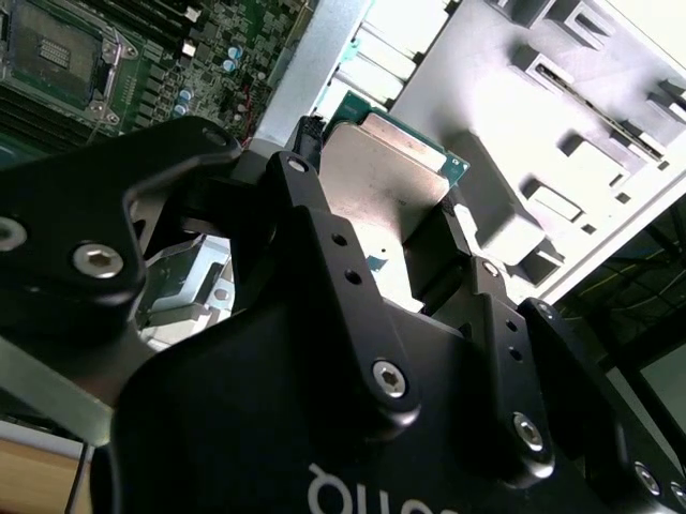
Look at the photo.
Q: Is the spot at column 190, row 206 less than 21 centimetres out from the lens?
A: yes
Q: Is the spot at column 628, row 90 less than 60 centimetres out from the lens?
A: yes
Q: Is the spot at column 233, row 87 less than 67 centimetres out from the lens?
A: yes
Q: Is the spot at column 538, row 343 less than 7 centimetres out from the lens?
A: no
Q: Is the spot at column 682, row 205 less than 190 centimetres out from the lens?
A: yes
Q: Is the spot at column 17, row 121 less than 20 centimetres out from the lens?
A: no
